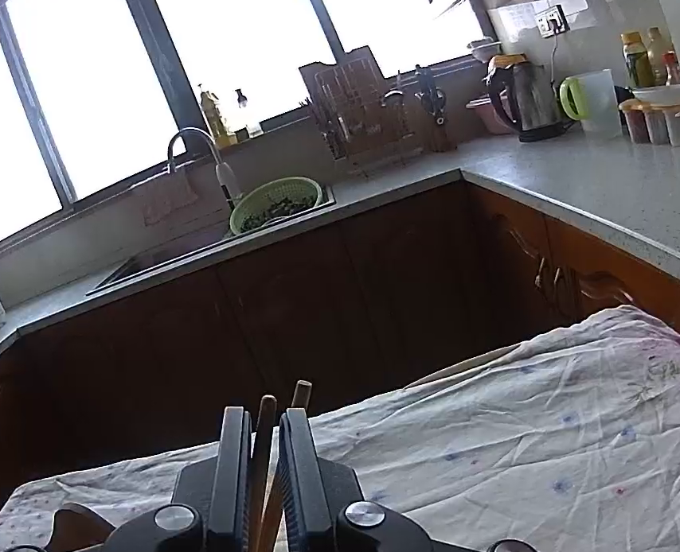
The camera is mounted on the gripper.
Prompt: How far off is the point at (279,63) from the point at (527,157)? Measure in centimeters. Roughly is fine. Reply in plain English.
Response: Straight-line distance, the point at (527,157) to the point at (279,63): 115 cm.

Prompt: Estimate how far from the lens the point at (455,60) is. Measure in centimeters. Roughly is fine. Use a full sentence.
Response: The depth of the point at (455,60) is 179 cm.

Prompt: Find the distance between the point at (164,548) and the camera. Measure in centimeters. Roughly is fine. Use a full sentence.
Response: The point at (164,548) appears at a camera distance of 6 cm.

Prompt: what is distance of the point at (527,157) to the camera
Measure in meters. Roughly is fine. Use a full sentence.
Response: The estimated depth of the point at (527,157) from the camera is 1.10 m.

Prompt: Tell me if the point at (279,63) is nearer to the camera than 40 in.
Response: No.

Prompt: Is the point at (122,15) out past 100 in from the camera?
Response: No.

